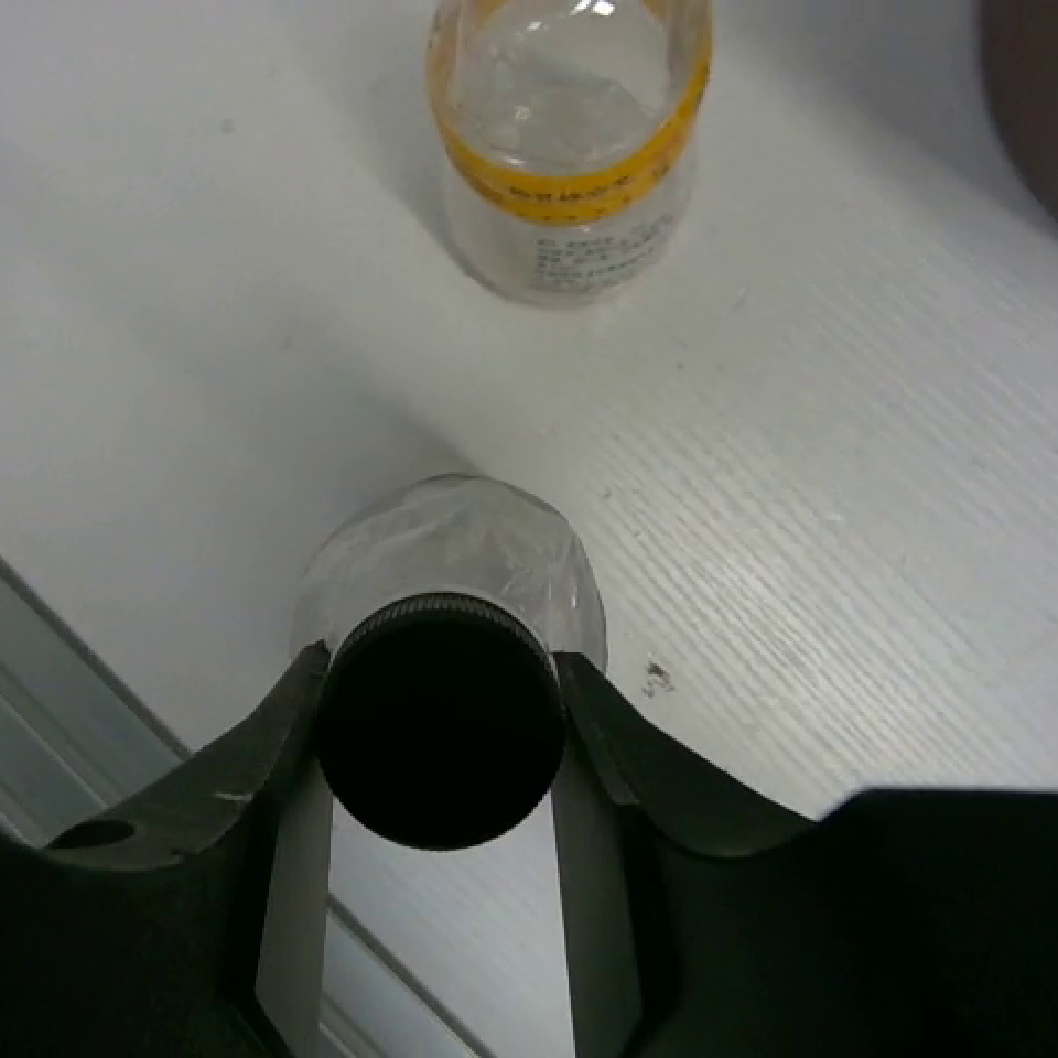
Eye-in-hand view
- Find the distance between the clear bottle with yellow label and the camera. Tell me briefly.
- Close to 15.9 centimeters.
